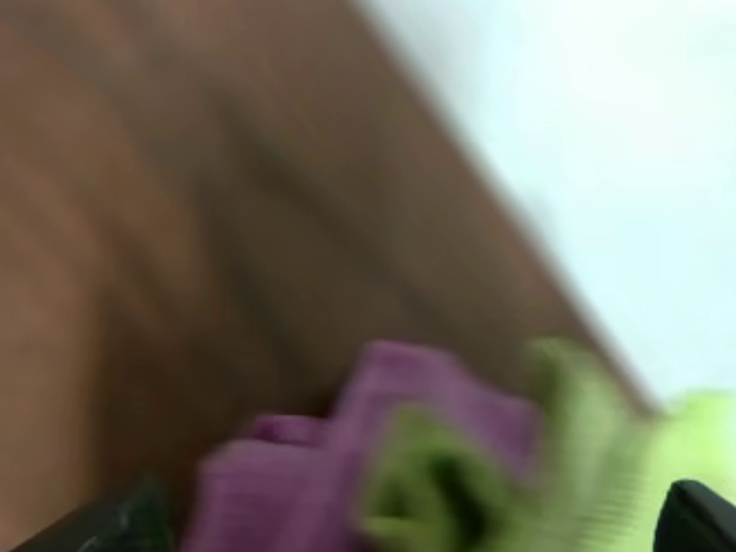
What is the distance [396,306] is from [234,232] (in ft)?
0.213

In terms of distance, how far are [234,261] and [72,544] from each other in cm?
15.9

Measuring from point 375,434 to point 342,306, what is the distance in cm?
5.7

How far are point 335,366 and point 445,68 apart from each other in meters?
0.140

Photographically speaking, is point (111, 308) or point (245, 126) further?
point (245, 126)

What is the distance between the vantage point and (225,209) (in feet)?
0.761

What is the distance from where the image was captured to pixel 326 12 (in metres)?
0.270

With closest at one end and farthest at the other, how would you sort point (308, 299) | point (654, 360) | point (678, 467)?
point (678, 467) < point (308, 299) < point (654, 360)

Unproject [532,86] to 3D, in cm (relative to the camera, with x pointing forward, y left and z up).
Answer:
(30.5, -7.0, 8.1)

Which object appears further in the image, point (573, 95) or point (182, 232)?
point (573, 95)

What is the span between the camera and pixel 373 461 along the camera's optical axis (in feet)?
0.644

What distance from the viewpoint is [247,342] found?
0.750ft

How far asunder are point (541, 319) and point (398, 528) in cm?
14.9

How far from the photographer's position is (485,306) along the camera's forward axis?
288 mm

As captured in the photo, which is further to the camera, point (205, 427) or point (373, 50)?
point (373, 50)

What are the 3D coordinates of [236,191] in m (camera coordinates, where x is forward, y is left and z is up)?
(0.236, 0.042, 0.027)

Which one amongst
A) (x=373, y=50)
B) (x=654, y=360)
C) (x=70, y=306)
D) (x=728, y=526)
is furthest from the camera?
(x=654, y=360)

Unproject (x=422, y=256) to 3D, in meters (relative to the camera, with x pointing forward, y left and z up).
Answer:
(0.274, -0.021, 0.007)

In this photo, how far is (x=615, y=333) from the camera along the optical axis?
13.09 inches

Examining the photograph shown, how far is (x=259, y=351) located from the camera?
23.0cm

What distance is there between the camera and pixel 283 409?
0.232 metres

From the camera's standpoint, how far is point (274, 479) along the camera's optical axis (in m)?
0.186

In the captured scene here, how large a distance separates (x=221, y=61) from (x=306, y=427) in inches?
4.79
